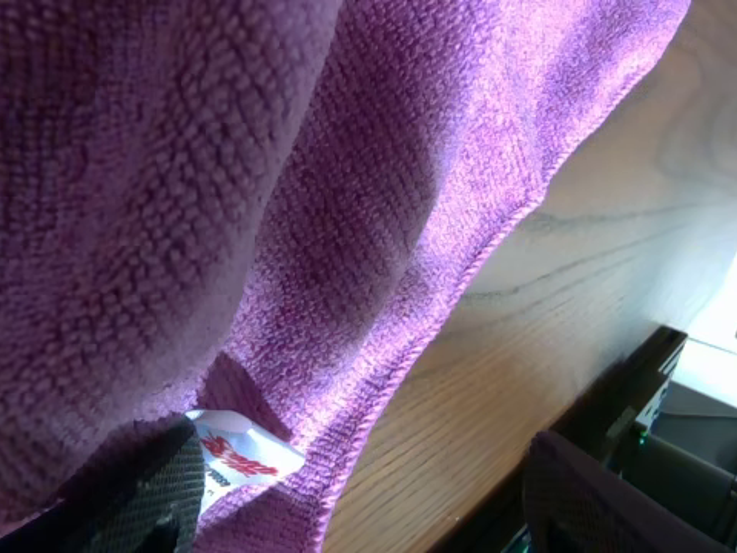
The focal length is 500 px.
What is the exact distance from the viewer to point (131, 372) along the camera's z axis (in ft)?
0.217

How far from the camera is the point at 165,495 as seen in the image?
83 millimetres

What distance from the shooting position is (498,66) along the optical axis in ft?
0.387

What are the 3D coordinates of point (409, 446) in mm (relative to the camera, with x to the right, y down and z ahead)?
(13, 57, 166)

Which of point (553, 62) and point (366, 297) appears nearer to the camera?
point (366, 297)

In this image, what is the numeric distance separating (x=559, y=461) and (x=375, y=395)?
5.2 cm

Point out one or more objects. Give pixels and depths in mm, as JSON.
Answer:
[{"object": "cloth", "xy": [169, 231], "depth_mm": 63}]

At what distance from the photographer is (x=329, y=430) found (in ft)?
0.390

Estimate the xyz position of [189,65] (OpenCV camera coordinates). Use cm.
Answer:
(-2.2, -2.6, 6.0)

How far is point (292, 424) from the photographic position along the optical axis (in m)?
0.108

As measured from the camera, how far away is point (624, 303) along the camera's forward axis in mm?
323

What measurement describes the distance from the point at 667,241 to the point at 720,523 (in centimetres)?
17.7

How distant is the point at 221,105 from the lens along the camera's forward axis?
0.062m

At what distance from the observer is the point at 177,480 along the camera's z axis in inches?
3.42

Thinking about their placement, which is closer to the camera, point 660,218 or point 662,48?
point 662,48

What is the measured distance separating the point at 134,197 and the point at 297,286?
0.040 meters

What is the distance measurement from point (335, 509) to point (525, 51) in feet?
0.447

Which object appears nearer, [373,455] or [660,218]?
[373,455]
